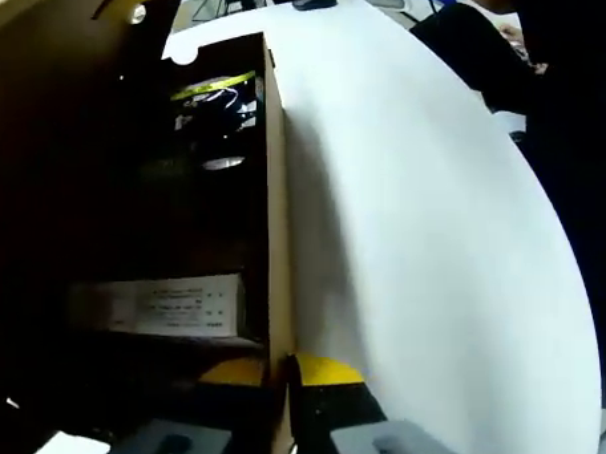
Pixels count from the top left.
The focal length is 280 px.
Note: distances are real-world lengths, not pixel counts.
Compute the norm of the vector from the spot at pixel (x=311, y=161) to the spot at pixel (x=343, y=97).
approx. 10.4 centimeters
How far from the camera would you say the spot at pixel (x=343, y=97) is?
approx. 28.3 centimeters
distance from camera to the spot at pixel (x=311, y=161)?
approx. 23.8 centimeters
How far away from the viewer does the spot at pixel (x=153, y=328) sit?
approx. 11.0 centimeters
